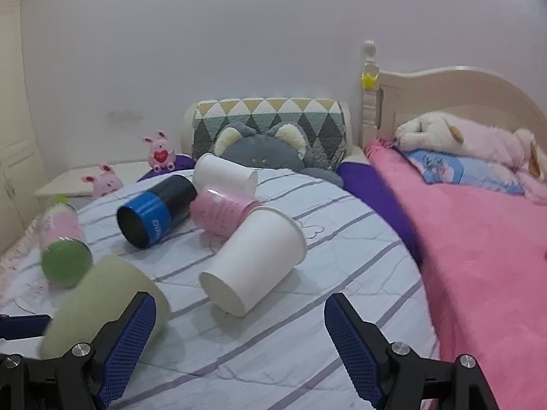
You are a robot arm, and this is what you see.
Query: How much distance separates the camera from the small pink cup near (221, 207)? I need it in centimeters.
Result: 30.5cm.
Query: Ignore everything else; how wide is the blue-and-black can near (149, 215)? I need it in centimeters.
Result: 6.1cm.
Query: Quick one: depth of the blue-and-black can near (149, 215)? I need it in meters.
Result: 0.306m.
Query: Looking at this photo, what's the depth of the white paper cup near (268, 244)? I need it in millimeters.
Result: 226mm.
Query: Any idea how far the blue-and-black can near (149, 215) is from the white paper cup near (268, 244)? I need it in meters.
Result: 0.158m.
